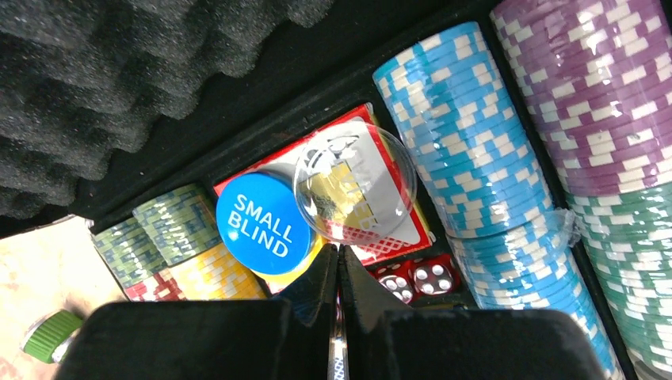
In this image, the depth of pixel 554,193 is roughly 12.3cm.
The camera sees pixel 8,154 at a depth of 12.3cm.
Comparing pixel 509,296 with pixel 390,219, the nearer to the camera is pixel 509,296.
